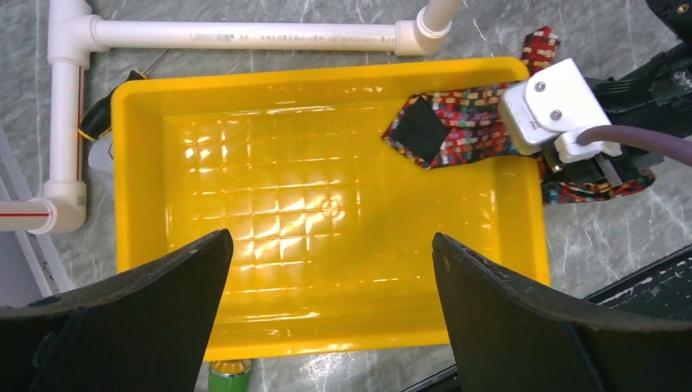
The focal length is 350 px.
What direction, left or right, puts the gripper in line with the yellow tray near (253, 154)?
left
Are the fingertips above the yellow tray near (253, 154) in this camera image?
no
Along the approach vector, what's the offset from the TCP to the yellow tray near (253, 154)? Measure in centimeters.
18.4
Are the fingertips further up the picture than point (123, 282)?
yes
